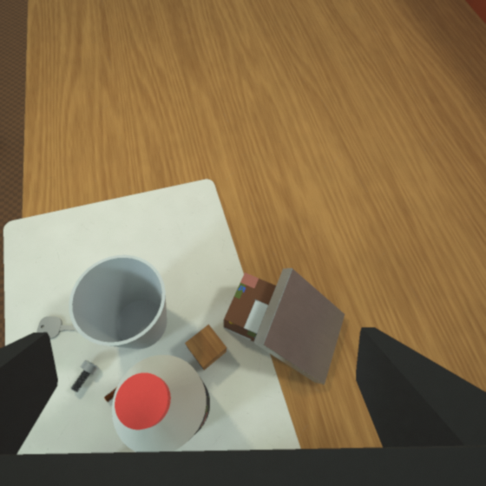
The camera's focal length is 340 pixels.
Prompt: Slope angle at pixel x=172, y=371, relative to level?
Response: 63 degrees.

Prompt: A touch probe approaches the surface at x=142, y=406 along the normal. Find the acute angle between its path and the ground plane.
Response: 90 degrees.

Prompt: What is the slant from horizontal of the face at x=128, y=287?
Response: 83 degrees.

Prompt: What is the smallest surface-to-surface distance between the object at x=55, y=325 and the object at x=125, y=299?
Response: 34 mm.

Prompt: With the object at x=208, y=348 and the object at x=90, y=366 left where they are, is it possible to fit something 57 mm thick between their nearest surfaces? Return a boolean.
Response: True

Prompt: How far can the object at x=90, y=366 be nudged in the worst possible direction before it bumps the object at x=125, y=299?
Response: 32 mm.

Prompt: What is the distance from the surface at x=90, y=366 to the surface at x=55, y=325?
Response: 74 mm.

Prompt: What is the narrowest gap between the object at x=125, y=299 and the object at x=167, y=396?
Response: 27 mm.

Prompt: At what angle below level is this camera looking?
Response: 64 degrees.

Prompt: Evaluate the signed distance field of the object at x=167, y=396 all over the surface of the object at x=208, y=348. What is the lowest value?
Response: 10 mm.

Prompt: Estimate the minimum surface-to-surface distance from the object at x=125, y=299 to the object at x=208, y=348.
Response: 29 mm.

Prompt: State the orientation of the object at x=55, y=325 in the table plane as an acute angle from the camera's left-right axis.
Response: 3 degrees.

